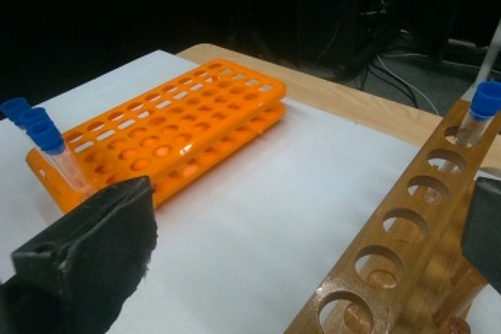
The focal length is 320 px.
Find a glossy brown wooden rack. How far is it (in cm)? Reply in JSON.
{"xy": [375, 266], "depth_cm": 22.4}
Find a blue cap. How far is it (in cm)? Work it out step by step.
Location: (493, 93)
Opposite edges: (479, 119), (497, 82)
Span in pixels = √((497 - 479)² + (119 - 82)²) = 41 px
Actual span ≈ 2.3 cm
Distance from the camera = focal length × actual span / span in pixels = 320 × 2.3 / 41 = 18.0 cm
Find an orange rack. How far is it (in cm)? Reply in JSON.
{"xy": [163, 137], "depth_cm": 29.7}
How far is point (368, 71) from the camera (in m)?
1.728
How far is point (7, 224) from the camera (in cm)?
29.8
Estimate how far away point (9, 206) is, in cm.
31.3
